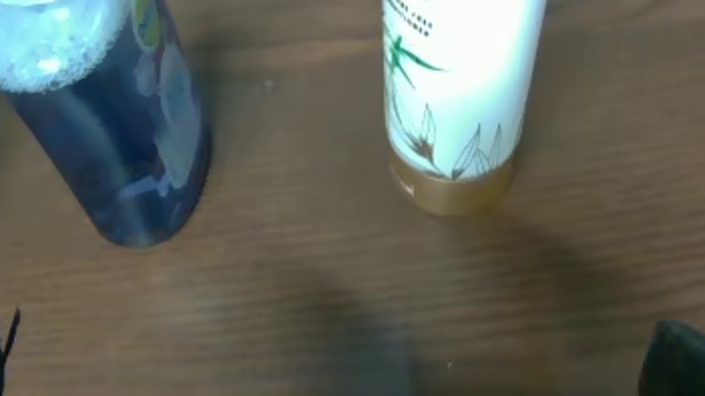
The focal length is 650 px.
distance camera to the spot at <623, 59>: 294 millimetres
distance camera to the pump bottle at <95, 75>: 189 millimetres
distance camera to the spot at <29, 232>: 264 millimetres
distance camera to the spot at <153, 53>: 210 millimetres
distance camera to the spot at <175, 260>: 252 millimetres
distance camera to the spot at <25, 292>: 248 millimetres
